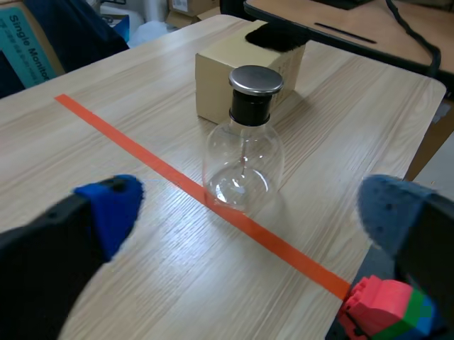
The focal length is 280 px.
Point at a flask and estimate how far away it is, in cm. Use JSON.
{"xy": [243, 159], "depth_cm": 28.8}
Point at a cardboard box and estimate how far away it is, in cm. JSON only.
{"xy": [29, 52], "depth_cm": 52.6}
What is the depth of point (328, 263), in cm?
29.3
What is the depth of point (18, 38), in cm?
50.7
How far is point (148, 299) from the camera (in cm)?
26.2
